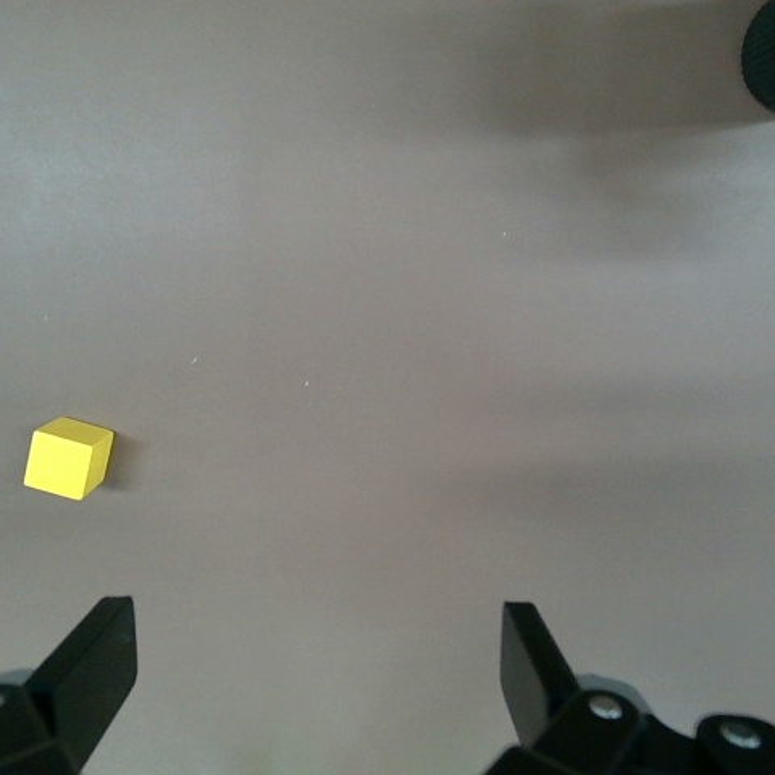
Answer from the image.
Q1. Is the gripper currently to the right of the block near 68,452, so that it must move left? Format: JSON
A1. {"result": true}

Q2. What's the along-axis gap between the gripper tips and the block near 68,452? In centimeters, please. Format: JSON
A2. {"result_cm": 34.3}

